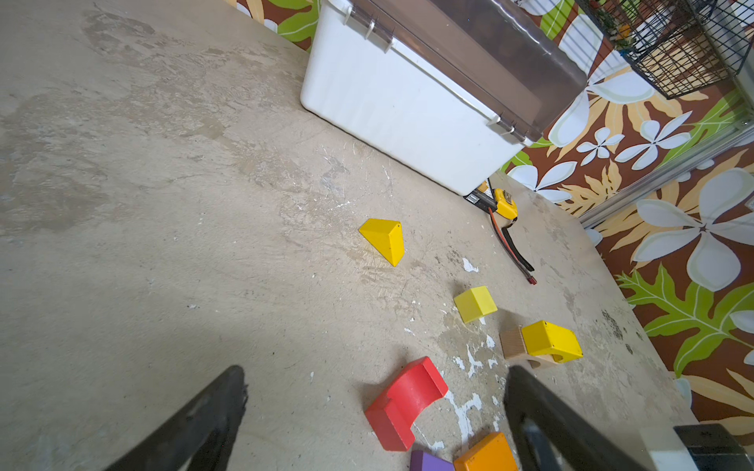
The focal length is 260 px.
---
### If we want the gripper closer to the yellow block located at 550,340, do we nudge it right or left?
Right.

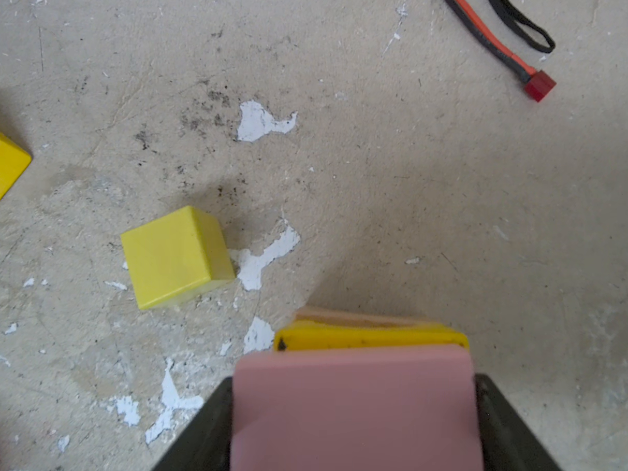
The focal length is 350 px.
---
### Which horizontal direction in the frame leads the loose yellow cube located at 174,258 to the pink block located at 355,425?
Right.

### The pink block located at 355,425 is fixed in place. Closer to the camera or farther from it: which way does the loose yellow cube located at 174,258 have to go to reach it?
Closer.

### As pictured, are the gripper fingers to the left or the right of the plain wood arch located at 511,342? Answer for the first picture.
Left.

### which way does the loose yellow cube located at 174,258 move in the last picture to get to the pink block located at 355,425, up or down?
Down.

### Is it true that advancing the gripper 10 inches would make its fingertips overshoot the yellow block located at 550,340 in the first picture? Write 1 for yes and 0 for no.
1

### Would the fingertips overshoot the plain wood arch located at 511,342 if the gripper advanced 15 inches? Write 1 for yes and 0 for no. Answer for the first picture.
1

